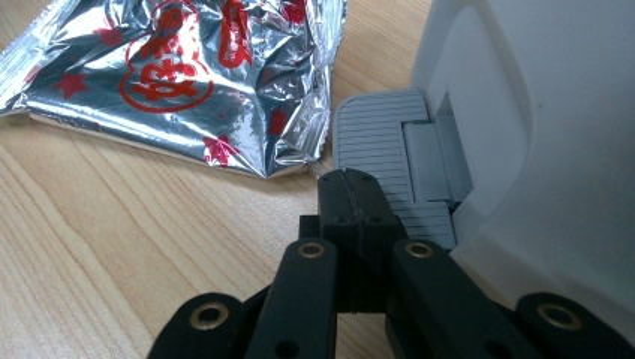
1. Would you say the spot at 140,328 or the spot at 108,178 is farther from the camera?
spot at 108,178
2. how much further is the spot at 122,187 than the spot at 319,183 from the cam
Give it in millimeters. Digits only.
35
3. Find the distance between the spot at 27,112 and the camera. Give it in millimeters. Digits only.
139
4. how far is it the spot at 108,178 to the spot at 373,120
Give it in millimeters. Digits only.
111
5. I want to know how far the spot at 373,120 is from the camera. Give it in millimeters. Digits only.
129
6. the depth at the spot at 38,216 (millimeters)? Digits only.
125
